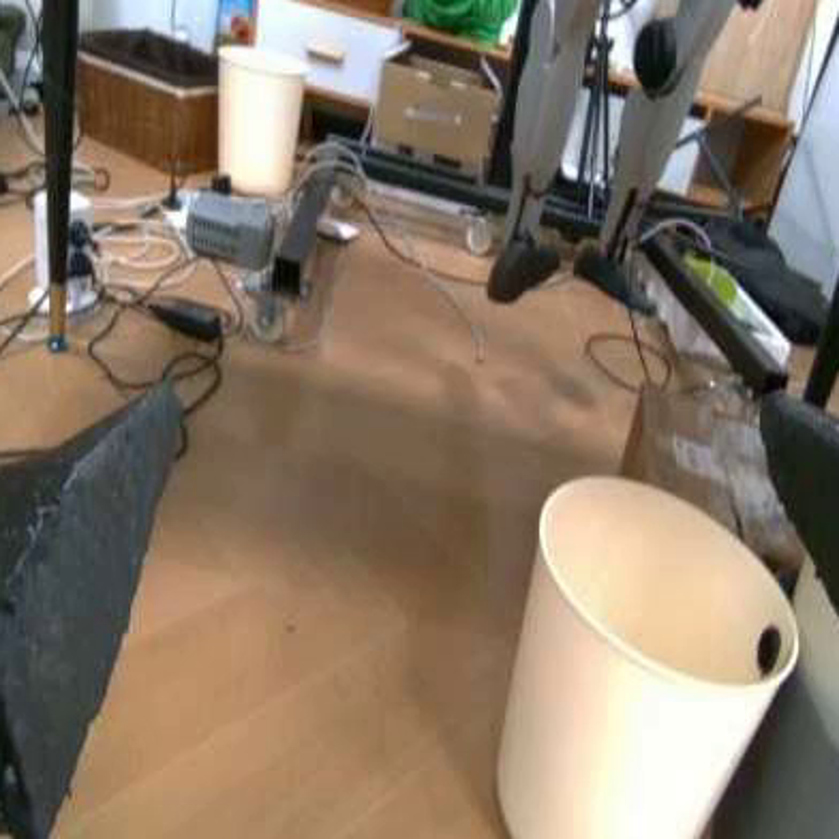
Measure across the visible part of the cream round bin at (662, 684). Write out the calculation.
True span ≈ 20.2 cm
Endpoints: (516, 658), (766, 703)
Span in pixels = √((766 − 516)² + (703 − 658)²) = 254 px
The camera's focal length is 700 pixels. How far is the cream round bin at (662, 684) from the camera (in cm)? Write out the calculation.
Depth = focal length × true span / span in pixels = 700 × 20.2 / 254 = 55.7 cm
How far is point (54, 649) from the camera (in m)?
0.08
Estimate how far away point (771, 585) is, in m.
0.62
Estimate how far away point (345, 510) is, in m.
1.01
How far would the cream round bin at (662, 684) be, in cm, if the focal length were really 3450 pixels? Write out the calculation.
Depth = focal length × true span / span in pixels = 3450 × 20.2 / 254 = 274.4 cm
